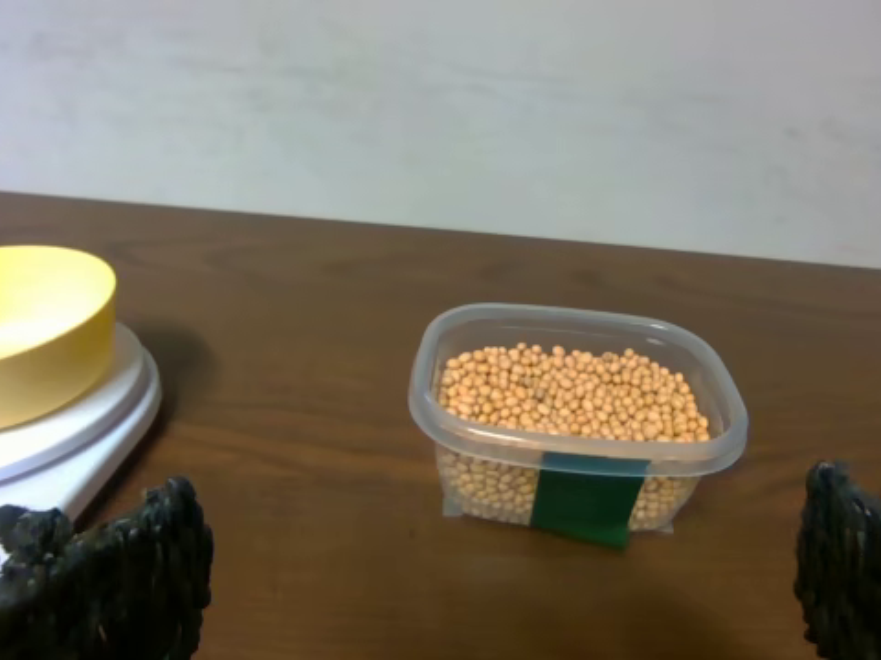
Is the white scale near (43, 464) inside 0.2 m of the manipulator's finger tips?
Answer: no
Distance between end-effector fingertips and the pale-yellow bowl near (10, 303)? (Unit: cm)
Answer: about 35.2 cm
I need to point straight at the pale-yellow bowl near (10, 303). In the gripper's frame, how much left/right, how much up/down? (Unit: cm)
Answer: 26.6 cm to the left, 5.1 cm down
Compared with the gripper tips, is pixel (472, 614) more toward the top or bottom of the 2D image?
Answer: bottom
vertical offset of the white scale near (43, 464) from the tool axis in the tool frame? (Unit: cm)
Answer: 10.0 cm down
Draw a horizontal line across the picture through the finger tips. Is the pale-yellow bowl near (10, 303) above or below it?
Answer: above
